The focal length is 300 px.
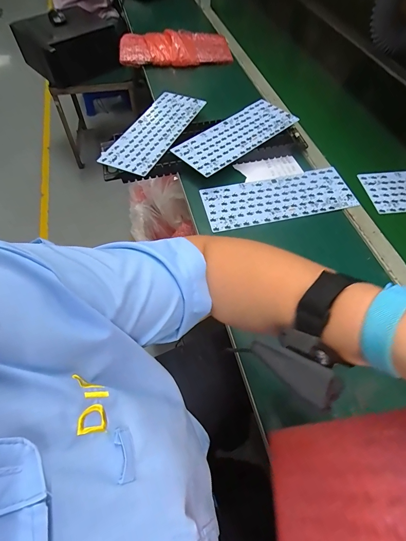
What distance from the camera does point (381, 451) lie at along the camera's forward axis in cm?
22.8

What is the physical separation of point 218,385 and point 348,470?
0.367m

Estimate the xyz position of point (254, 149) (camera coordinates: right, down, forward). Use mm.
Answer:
(115, -274, 671)

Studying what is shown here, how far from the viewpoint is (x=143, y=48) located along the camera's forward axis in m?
0.958

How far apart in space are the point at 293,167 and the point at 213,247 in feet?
1.511

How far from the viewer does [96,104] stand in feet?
6.655

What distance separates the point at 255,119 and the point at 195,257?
1.853ft

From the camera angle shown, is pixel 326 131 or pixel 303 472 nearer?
pixel 303 472

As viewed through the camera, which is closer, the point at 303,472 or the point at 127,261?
the point at 127,261

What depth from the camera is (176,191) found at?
1040 mm

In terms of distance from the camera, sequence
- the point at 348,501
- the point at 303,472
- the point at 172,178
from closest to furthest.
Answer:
1. the point at 348,501
2. the point at 303,472
3. the point at 172,178

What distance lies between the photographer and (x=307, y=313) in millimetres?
228

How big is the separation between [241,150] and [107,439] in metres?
0.615

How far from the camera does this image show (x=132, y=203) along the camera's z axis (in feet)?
3.656

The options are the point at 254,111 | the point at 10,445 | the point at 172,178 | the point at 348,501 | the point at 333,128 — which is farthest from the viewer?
the point at 333,128

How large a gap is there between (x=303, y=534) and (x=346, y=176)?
129.4 centimetres

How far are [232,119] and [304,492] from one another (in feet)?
2.372

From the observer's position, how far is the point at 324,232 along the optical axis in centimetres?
58.3

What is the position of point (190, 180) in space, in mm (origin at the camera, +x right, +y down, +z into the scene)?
(-27, -196, 646)

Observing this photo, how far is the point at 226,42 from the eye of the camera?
40.58 inches

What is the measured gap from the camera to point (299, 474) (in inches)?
11.67

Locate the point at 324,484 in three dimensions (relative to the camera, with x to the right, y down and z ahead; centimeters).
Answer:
(11.0, 19.4, 27.0)

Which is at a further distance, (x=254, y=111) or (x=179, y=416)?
(x=254, y=111)
